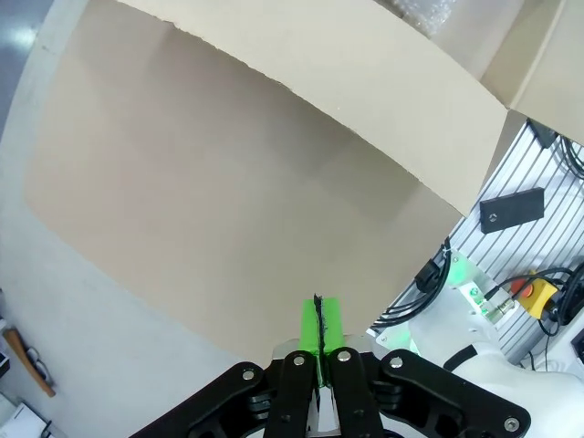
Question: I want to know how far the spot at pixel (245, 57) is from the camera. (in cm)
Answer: approx. 21.3 cm

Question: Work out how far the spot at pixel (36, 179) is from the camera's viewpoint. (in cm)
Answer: approx. 42.0 cm

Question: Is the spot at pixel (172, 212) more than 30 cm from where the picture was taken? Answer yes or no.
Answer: yes

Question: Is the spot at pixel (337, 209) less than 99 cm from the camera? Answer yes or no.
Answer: yes

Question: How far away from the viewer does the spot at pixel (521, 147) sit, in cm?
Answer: approx. 49.5 cm

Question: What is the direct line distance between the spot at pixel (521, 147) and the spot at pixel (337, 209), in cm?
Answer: approx. 40.1 cm

